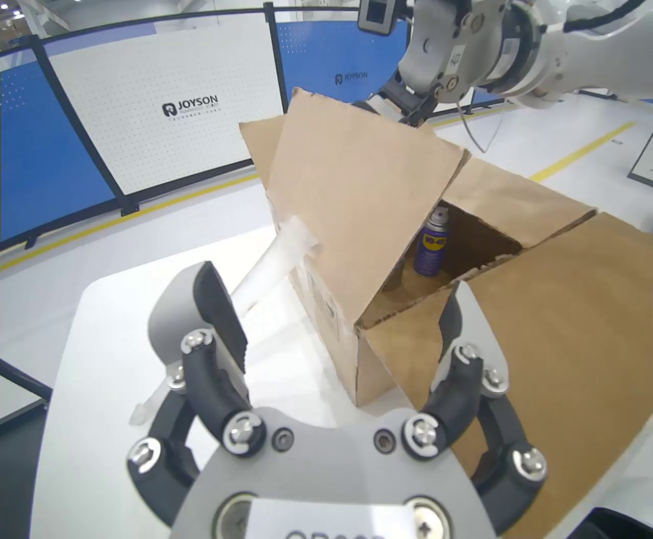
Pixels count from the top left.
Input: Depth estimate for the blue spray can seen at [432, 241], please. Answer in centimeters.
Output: 34.5 centimeters
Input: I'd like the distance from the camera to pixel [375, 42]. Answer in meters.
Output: 2.080 meters
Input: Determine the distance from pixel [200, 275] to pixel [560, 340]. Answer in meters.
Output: 0.215 meters
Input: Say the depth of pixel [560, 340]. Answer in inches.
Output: 5.9 inches
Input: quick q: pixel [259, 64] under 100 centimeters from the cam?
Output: Nope
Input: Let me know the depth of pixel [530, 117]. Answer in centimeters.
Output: 282.3 centimeters
